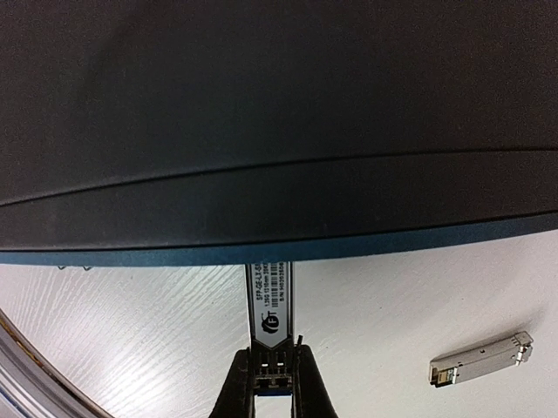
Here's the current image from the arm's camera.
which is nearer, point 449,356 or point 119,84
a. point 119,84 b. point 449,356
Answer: a. point 119,84
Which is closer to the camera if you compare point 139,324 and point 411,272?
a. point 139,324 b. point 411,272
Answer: b. point 411,272
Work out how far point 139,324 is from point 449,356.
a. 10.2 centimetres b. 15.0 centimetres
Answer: b. 15.0 centimetres
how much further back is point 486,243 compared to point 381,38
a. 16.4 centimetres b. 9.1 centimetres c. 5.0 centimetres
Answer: c. 5.0 centimetres
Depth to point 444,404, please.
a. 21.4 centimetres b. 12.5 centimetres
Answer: b. 12.5 centimetres
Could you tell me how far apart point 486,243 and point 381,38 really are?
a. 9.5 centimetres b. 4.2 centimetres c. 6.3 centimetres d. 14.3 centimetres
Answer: a. 9.5 centimetres
